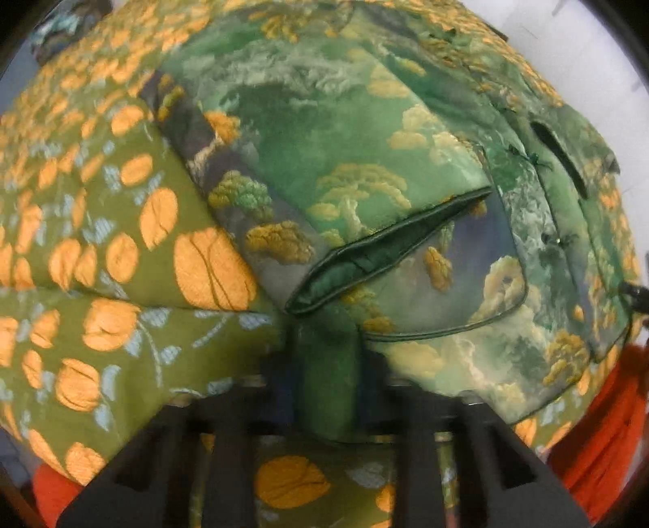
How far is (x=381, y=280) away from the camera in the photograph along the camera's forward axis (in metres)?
0.109

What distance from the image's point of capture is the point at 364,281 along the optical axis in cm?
10.8

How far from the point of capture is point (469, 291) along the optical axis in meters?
0.114

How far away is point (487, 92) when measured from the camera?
207mm

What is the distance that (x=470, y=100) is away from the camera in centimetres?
18.5

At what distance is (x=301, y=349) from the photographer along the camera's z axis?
10.3cm

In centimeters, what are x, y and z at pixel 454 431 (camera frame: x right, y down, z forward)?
(4.4, 5.4, 6.4)

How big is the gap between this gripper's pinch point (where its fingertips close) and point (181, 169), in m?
0.135

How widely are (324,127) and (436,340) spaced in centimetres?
11.5

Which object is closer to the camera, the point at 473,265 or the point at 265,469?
the point at 265,469

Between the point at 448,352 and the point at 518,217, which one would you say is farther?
the point at 518,217

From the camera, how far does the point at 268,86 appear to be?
0.372 ft

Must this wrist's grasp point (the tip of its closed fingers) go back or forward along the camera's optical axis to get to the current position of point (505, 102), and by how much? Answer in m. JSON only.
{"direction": "forward", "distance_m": 0.081}

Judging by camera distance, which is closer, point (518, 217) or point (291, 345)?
point (291, 345)

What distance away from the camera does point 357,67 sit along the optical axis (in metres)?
0.120

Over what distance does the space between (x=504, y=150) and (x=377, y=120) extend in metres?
0.154

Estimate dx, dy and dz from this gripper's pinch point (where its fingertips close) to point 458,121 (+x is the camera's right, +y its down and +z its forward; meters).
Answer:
(0.115, -0.162, 0.034)

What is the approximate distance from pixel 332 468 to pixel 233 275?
10.5cm

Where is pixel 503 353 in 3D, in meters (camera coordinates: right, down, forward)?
(0.098, 0.045, 0.105)

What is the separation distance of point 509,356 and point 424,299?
0.066 m

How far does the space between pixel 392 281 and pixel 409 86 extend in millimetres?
178

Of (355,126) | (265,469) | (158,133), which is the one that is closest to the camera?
(265,469)

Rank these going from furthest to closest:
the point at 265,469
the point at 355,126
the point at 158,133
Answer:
1. the point at 158,133
2. the point at 355,126
3. the point at 265,469

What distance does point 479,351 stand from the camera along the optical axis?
10.4 cm

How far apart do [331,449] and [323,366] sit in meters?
0.040

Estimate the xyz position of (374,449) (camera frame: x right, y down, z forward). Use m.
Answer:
(0.023, 0.081, 0.091)

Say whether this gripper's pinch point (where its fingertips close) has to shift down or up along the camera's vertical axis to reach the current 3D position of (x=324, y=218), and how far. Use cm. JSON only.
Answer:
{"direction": "up", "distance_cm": 5.6}
